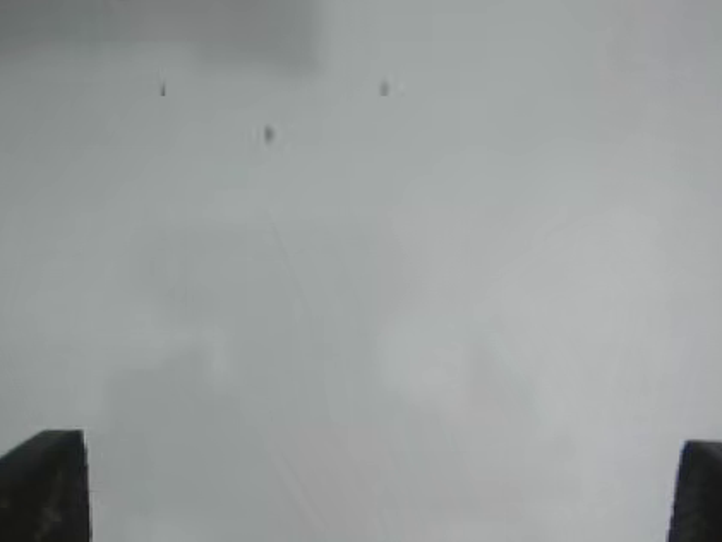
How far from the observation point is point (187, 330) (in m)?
0.297

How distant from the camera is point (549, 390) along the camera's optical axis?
309 mm

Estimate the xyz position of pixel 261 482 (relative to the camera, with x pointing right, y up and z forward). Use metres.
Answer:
(-0.036, -0.076, 0.318)

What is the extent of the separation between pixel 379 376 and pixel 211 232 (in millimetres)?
76

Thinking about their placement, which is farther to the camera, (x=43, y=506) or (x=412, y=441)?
(x=412, y=441)

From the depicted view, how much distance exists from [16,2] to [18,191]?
5.7cm

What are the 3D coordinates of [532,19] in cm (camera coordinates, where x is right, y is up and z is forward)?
(5.2, 7.6, 26.6)

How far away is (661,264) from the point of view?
295mm

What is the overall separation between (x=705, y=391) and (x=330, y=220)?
0.147m

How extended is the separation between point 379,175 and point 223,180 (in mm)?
50

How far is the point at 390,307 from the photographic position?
0.297 meters

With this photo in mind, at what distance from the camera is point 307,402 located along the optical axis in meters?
0.308

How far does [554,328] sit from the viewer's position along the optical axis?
0.989ft

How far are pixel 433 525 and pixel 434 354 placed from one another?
0.229 ft

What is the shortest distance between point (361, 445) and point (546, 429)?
0.067 meters

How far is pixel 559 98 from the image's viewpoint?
0.275 metres

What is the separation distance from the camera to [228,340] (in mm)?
299

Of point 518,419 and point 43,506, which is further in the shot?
point 518,419

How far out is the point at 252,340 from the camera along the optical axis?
0.982ft

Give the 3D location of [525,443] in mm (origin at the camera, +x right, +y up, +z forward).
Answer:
(59, -62, 316)
